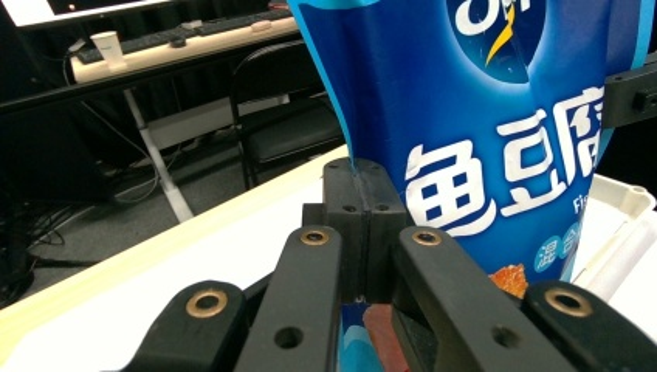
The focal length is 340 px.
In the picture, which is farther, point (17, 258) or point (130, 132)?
point (130, 132)

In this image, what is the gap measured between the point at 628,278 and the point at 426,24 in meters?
0.432

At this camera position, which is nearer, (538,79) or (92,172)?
(538,79)

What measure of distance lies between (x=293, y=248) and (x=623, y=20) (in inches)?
6.64

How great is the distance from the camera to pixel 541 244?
168 millimetres

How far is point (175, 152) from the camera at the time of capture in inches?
78.46

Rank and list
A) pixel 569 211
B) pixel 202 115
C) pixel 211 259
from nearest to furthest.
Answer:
pixel 569 211
pixel 211 259
pixel 202 115

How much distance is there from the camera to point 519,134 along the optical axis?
0.473 ft

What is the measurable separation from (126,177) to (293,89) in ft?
4.472

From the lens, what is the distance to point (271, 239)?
19.30 inches

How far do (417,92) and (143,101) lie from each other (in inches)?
80.90

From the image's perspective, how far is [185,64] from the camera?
1.050m

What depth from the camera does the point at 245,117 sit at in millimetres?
1400

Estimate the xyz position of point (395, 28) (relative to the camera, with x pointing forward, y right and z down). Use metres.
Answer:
(0.102, 0.021, -0.048)

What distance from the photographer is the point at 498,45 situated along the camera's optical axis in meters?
0.132

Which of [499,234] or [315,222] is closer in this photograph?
[315,222]

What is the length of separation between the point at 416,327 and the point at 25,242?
1975 mm

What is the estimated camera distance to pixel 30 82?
3.995 ft

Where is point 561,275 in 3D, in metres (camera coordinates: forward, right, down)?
(0.185, 0.129, 0.049)

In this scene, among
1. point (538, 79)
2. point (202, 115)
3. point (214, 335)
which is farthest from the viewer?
point (202, 115)

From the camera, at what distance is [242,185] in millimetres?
1790

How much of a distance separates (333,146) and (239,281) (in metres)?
0.880

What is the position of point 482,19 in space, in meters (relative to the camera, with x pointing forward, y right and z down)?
(0.127, 0.059, -0.064)
